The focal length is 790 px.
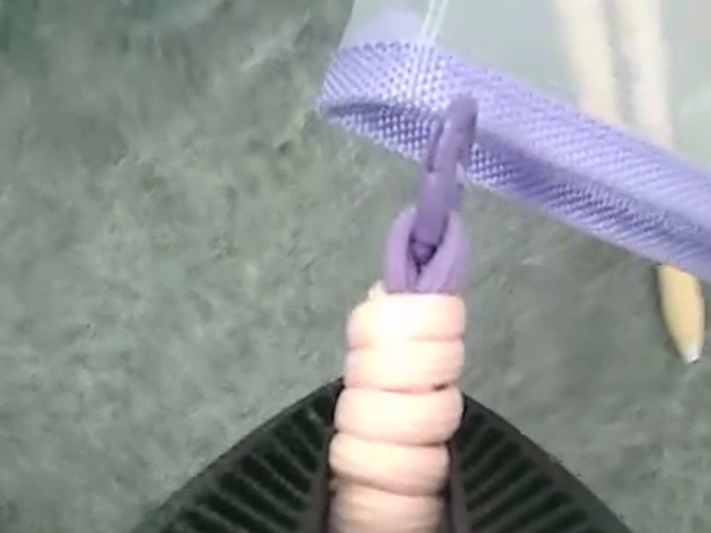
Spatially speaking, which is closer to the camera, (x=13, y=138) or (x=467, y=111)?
(x=467, y=111)

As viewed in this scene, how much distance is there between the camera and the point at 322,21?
0.215 meters

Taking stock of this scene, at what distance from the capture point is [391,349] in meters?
0.102

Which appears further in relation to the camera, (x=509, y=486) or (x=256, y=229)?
(x=256, y=229)

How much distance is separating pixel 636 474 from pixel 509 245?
88 millimetres

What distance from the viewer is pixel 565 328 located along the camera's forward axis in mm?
237

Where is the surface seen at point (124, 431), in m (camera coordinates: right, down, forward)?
(-0.065, 0.047, 0.235)

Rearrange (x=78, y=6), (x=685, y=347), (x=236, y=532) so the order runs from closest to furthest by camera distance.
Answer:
(x=236, y=532) < (x=78, y=6) < (x=685, y=347)

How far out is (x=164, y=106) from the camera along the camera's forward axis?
21.7cm

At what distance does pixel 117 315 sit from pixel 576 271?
13.2cm

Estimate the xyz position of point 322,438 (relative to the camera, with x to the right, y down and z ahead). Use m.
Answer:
(-0.004, 0.024, 0.110)

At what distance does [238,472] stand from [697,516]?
20.4 cm

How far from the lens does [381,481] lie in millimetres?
100

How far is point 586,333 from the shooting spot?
23.7 cm

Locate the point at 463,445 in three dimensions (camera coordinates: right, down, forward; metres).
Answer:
(0.015, 0.024, 0.107)

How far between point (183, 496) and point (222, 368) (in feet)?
0.447

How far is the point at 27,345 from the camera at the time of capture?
0.751 ft

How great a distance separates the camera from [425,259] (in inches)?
4.21

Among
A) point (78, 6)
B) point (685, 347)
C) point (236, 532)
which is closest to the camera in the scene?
point (236, 532)

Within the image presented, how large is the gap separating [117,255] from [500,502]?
15.6 centimetres

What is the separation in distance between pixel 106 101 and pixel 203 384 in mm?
81

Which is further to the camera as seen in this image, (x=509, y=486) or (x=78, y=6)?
(x=78, y=6)

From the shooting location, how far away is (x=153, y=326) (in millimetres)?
230
